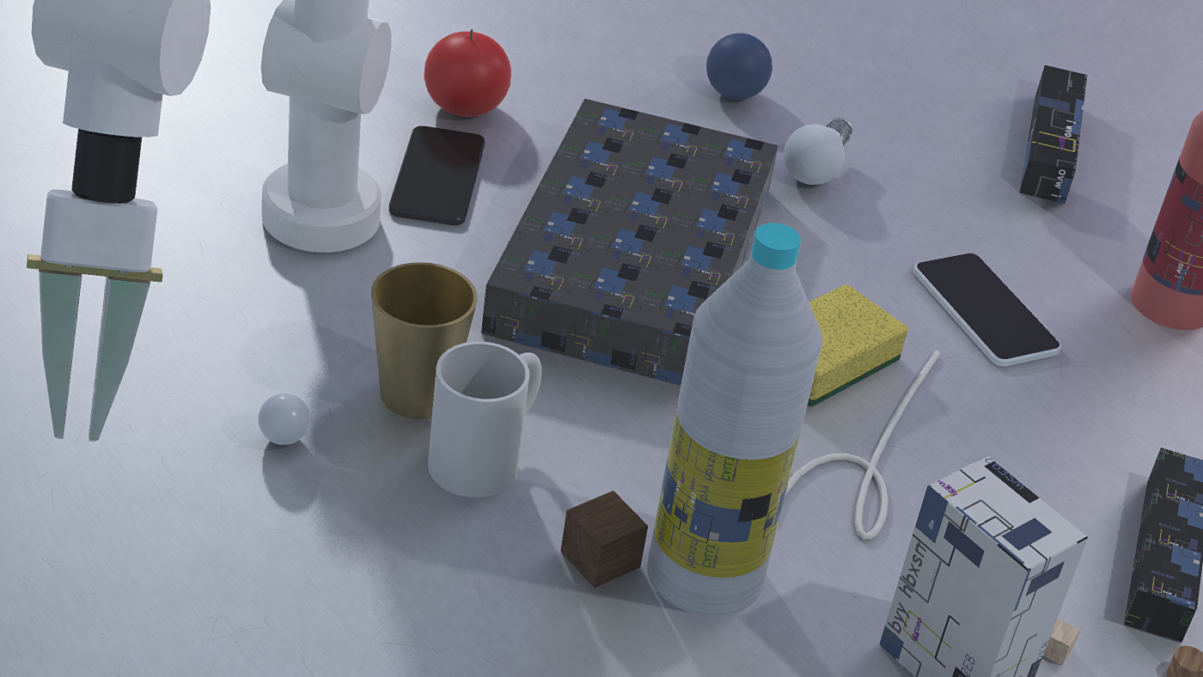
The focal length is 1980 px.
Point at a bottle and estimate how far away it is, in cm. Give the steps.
Pixel: (735, 432)
Edges: (677, 404), (800, 433)
Size in the image = √((800 - 677)² + (433 - 404)²) = 126 px
Real size ≈ 8.6 cm
Distance from the camera = focal length × real size / size in the image = 1980 × 8.6 / 126 = 135.1 cm
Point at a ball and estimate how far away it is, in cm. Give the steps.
Pixel: (739, 66)
Edges: (706, 66), (772, 66)
Size in the image = 772 - 706 = 66 px
Real size ≈ 6.5 cm
Distance from the camera = focal length × real size / size in the image = 1980 × 6.5 / 66 = 195.0 cm
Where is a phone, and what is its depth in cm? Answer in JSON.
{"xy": [986, 309], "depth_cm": 176.1}
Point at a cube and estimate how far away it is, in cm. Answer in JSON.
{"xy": [1061, 642], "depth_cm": 143.3}
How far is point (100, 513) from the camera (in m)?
1.447
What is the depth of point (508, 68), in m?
1.895
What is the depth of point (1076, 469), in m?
1.618
